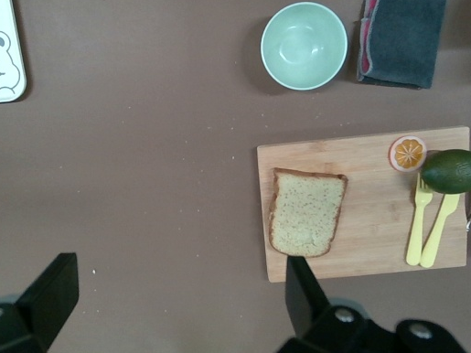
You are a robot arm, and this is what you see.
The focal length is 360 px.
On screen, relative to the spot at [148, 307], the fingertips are higher.
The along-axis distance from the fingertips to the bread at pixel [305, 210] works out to 383 mm.
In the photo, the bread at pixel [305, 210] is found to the right of the gripper.
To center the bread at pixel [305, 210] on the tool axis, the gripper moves 166 mm to the right and 105 mm down.
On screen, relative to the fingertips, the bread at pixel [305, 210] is higher.
